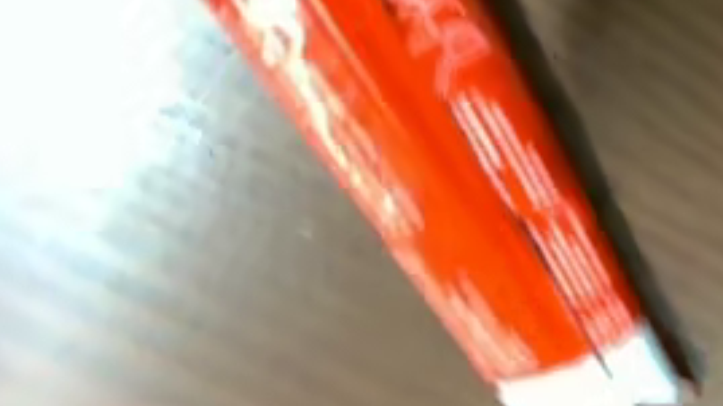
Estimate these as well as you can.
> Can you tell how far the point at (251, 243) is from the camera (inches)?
From the lens, the point at (251, 243) is about 5.6 in away.
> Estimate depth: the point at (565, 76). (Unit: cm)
Looking through the camera, the point at (565, 76) is about 12.0 cm away.
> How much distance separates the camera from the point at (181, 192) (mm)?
The camera is separated from the point at (181, 192) by 137 mm.
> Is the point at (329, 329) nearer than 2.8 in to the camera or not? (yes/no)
no
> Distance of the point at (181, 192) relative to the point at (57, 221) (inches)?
The 3D distance between the point at (57, 221) and the point at (181, 192) comes to 0.8 in.
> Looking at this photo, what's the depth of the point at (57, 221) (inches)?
The z-distance from the camera to the point at (57, 221) is 5.6 in.
